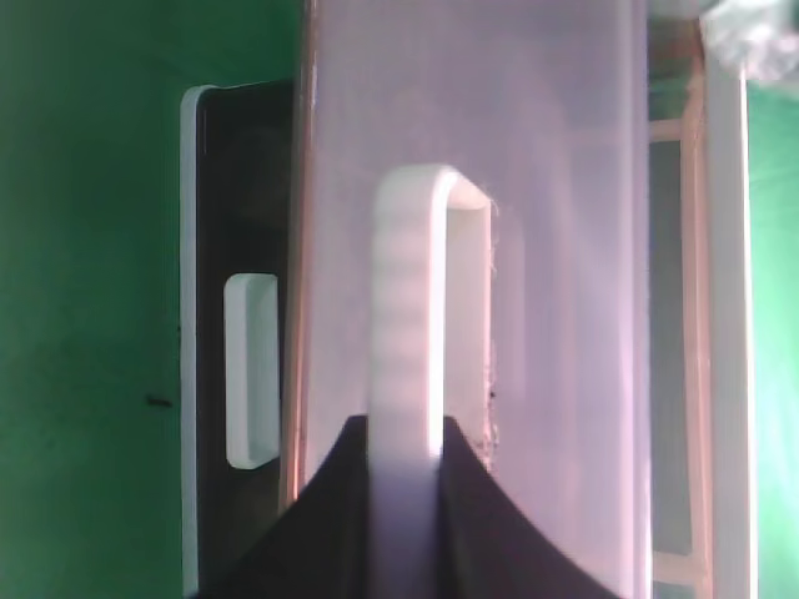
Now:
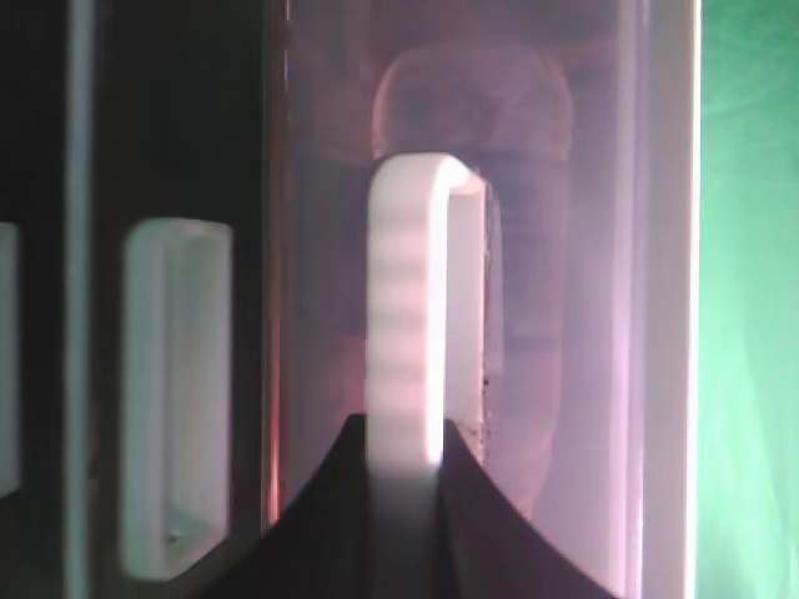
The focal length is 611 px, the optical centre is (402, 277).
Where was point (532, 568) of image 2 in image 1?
on the gripper
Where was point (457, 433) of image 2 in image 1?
on the gripper
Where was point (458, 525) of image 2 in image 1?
on the gripper
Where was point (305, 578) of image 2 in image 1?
on the gripper
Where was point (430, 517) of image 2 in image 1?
on the gripper
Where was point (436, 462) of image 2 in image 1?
moved
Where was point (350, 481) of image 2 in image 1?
on the gripper
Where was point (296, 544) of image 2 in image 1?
on the gripper
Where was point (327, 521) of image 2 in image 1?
on the gripper
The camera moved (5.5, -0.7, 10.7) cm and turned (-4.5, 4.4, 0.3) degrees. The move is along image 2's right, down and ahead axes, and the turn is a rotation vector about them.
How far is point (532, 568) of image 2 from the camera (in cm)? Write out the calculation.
Same point in image 1: it moves with the camera, so can't triangulate
Depth by eye ~ 7.0 cm
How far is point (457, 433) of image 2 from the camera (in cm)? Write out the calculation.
Same point in image 1: it moves with the camera, so can't triangulate
Depth by eye ~ 10.7 cm
